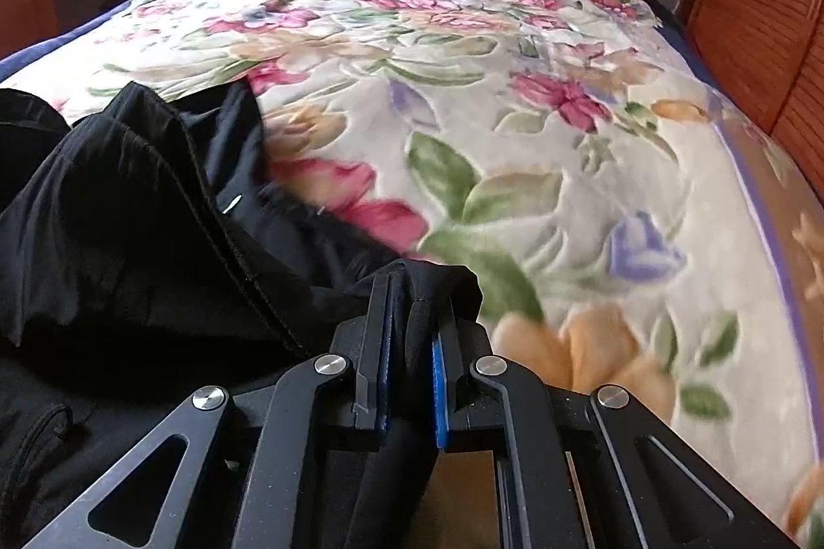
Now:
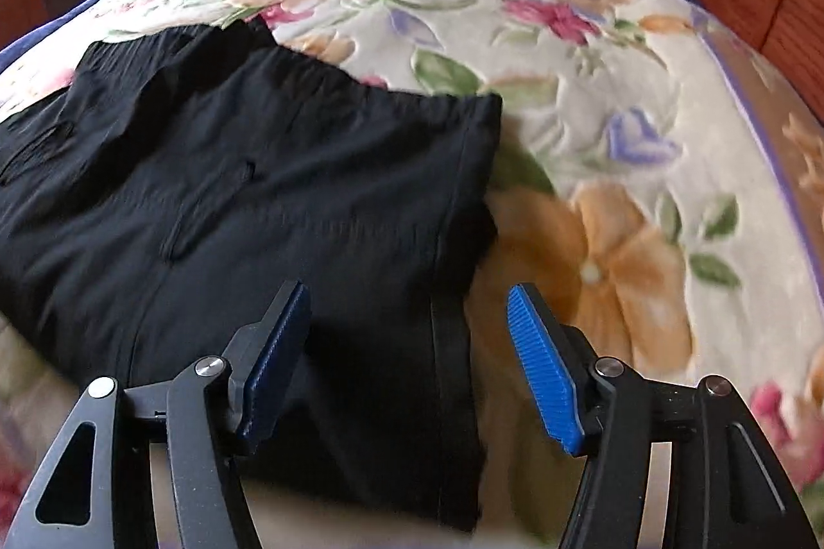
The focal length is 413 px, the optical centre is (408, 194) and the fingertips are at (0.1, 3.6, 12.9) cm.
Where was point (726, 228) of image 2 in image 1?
[723, 351]
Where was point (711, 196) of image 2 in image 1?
[712, 314]
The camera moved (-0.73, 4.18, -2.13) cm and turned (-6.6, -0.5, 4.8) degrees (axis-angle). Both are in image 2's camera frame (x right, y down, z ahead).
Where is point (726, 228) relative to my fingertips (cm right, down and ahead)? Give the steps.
Same point in image 1: (723, 351)
Lens distortion: too large to triangulate
Depth by eye ~ 23.3 cm
Right of the camera ~ 23.3 cm
Down from the camera ~ 2.5 cm
From the fingertips = (right, down, depth) - fingertips = (23.3, 2.5, 23.3) - (0.1, 3.6, 12.9) = (23.2, -1.1, 10.4) cm
Would closing now pinch that exact spot? no
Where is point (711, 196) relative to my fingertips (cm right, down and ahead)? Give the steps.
Same point in image 1: (712, 314)
Lens distortion: too large to triangulate
Depth by eye ~ 25.3 cm
Right of the camera ~ 23.3 cm
Down from the camera ~ 0.1 cm
From the fingertips = (right, down, depth) - fingertips = (23.3, 0.1, 25.3) - (0.1, 3.6, 12.9) = (23.2, -3.5, 12.4) cm
Would closing now pinch that exact spot? no
